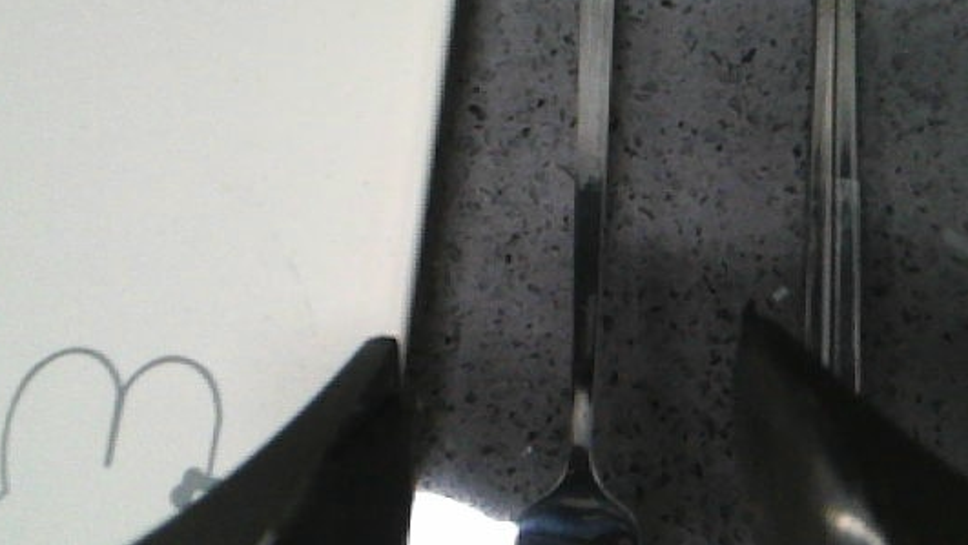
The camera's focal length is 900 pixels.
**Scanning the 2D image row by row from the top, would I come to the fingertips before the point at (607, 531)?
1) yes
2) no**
1

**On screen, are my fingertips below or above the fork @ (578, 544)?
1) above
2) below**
1

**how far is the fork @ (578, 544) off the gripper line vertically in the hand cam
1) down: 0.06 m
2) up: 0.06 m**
1

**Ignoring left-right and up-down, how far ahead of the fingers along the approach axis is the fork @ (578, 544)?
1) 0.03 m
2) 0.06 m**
1

